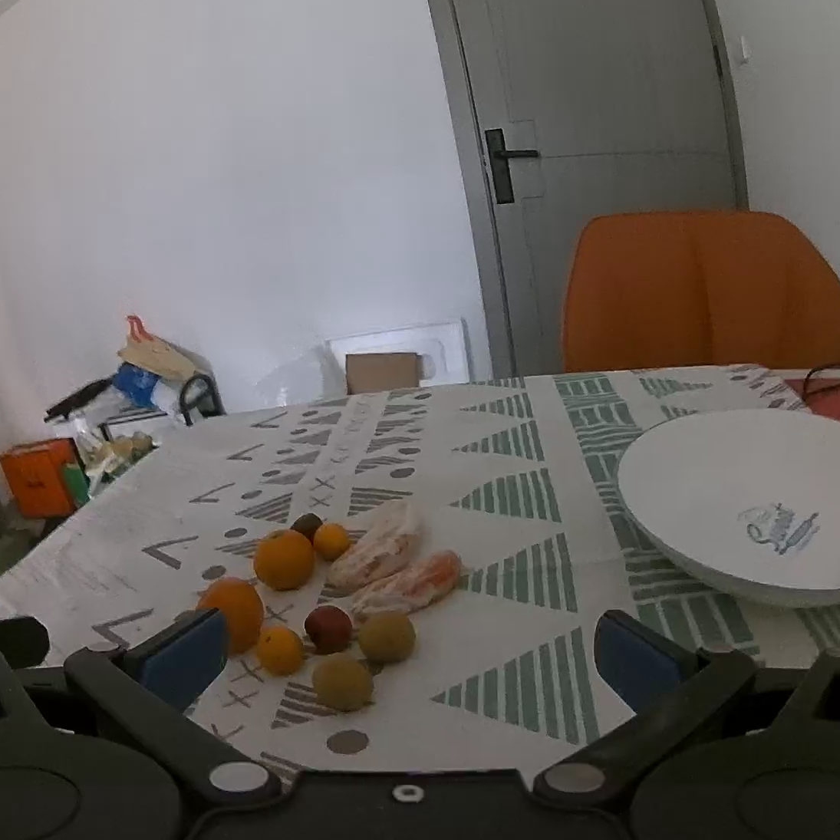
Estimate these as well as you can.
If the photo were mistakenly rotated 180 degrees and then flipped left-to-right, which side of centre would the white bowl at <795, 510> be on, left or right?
right
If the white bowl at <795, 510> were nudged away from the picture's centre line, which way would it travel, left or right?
right
